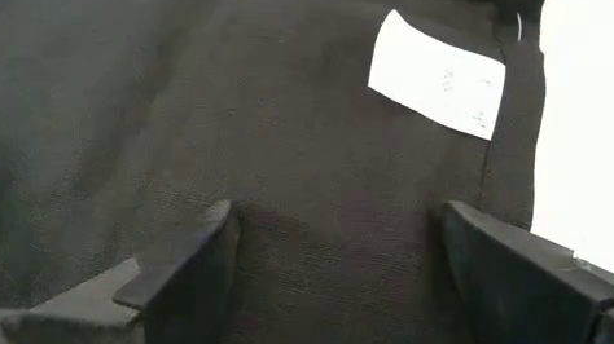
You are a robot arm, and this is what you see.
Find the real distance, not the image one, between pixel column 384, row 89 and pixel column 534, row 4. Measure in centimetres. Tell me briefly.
The Euclidean distance from pixel column 384, row 89 to pixel column 534, row 4 measures 6.8 cm.
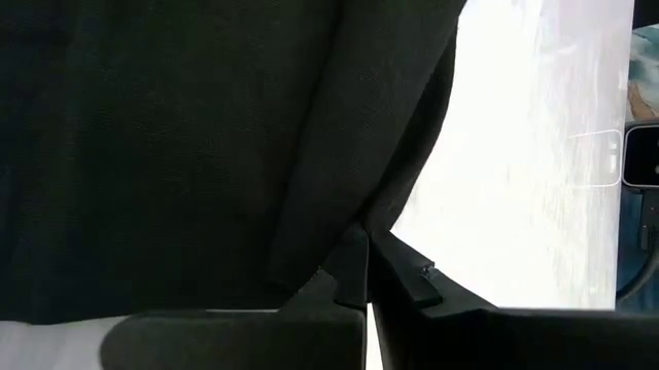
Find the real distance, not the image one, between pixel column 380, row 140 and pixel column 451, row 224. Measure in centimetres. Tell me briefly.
The Euclidean distance from pixel column 380, row 140 to pixel column 451, row 224 measures 5.6 cm.
